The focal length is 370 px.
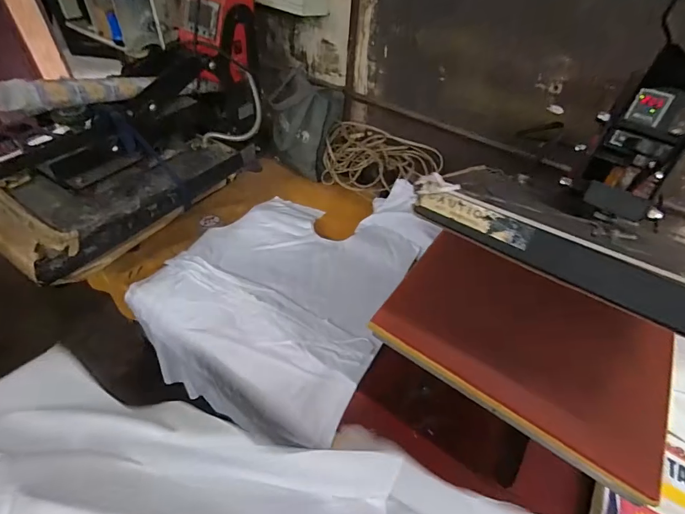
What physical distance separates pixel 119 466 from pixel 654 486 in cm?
60.2

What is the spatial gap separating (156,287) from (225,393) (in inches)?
10.97

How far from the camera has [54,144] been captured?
767mm

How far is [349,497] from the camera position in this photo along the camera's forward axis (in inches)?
15.79

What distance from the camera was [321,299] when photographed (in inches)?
33.38

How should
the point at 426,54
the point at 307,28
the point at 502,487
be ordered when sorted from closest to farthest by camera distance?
1. the point at 502,487
2. the point at 426,54
3. the point at 307,28

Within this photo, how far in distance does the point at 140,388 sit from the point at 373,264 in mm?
797

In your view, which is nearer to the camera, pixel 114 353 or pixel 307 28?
pixel 307 28

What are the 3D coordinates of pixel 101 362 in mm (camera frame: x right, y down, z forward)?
(-998, 435, 1518)

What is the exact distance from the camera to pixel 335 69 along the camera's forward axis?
113.4cm

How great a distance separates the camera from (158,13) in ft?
3.534

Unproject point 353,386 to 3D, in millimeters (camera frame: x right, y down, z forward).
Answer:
(22, 247, 699)

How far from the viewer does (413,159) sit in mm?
1096

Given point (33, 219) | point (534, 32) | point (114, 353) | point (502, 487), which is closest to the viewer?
point (502, 487)

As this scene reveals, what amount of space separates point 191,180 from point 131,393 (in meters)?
0.705

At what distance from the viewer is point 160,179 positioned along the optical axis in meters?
0.862

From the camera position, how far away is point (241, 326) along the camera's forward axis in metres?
0.787

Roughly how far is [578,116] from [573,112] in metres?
0.013

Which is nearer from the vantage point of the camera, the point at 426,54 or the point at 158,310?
the point at 158,310

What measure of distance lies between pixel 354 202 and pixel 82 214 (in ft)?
2.301

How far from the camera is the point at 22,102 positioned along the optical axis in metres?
0.652

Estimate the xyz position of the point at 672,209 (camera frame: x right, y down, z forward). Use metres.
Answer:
(0.773, -0.110, 0.860)

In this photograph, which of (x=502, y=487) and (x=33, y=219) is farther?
(x=33, y=219)
